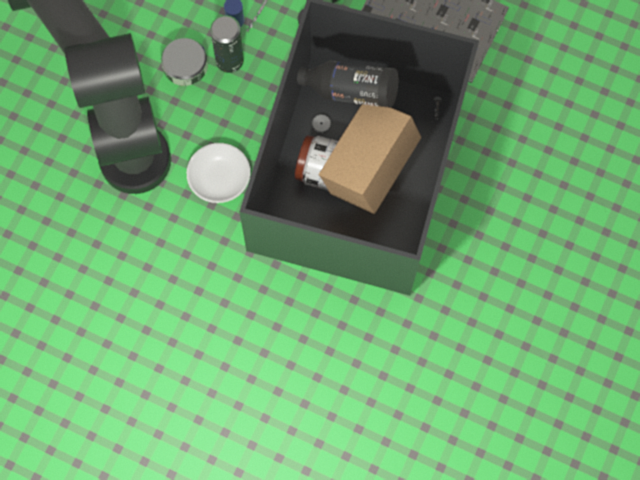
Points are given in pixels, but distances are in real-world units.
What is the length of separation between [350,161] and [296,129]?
232mm

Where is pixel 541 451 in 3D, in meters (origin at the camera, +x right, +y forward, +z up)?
(0.374, 2.137, -0.357)

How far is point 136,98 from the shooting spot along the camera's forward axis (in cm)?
206.9

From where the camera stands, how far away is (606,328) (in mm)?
2201

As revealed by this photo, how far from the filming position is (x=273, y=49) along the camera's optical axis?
2357 mm

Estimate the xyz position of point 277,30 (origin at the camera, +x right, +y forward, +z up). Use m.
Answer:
(-0.080, 2.369, 0.393)

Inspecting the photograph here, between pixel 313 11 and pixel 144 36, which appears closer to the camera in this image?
pixel 313 11

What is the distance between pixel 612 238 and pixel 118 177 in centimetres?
88.5

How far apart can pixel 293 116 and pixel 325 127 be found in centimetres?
6.5

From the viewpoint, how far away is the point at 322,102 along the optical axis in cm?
232.3

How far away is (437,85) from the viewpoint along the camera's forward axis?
7.586ft

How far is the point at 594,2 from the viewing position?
7.838 feet

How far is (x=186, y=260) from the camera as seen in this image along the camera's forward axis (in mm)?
2235

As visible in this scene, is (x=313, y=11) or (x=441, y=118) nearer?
(x=313, y=11)

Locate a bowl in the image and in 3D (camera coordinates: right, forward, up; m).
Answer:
(218, 173), at (-0.183, 2.280, 0.120)

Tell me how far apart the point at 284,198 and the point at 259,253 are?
11.4 cm

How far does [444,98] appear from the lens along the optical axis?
7.631ft

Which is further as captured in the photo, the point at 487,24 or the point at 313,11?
the point at 487,24

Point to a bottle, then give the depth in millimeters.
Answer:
(352, 83), 2095 millimeters
